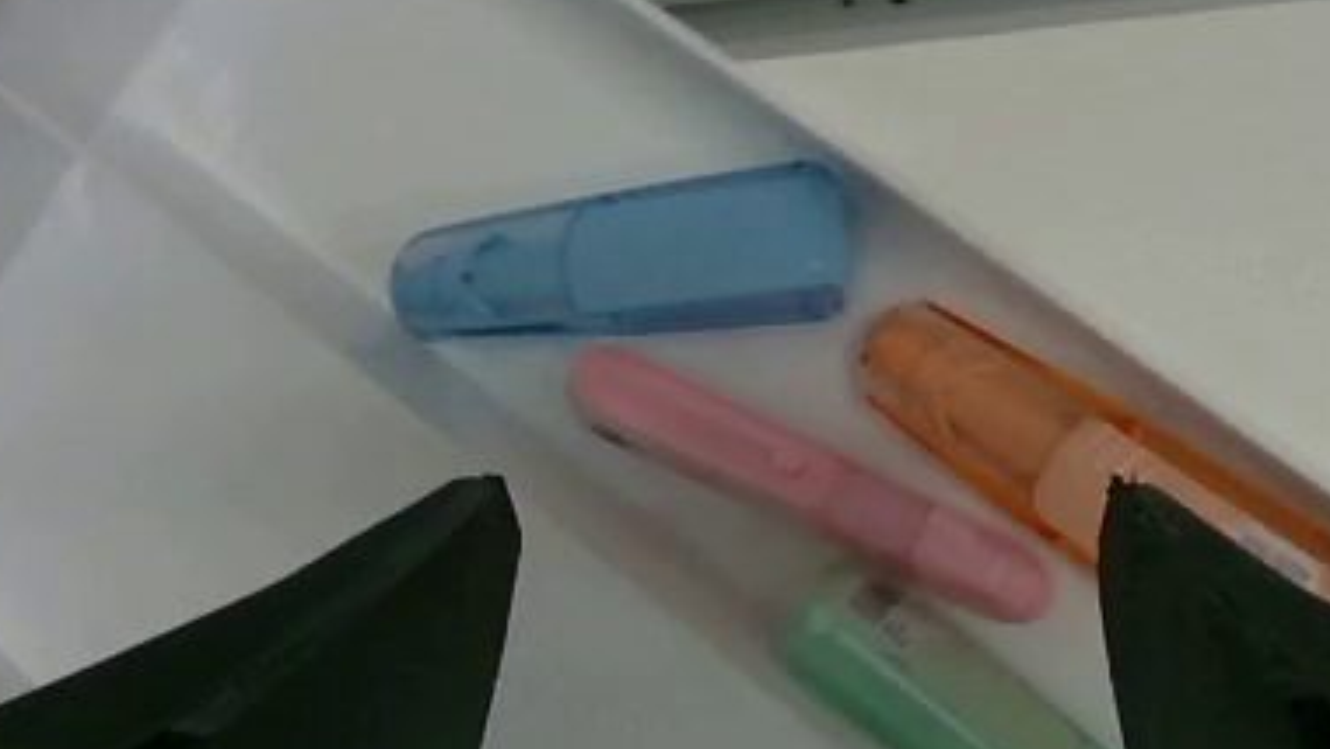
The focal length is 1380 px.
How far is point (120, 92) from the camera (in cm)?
26.5
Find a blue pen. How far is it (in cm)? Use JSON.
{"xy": [747, 250], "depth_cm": 22.9}
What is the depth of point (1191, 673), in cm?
10.5
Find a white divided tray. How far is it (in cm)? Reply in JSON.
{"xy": [85, 383], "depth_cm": 26.8}
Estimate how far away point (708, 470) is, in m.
0.229
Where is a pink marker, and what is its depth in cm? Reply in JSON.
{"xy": [645, 407], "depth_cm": 23.1}
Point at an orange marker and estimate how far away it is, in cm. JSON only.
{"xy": [995, 411], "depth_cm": 22.2}
